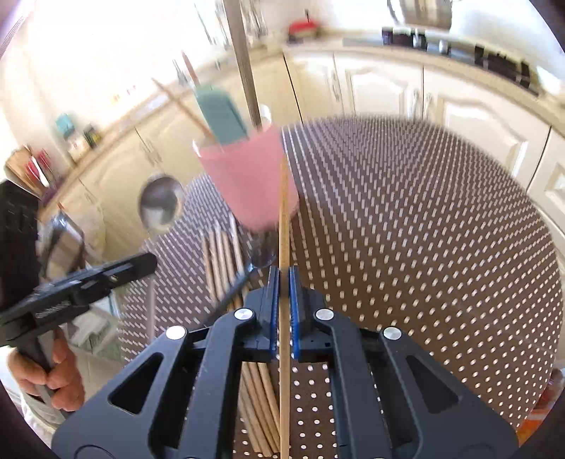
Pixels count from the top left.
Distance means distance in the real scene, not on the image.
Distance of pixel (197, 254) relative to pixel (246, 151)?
roughly 15 centimetres
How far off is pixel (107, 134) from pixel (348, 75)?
roughly 157 centimetres
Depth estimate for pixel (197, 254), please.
25 centimetres.
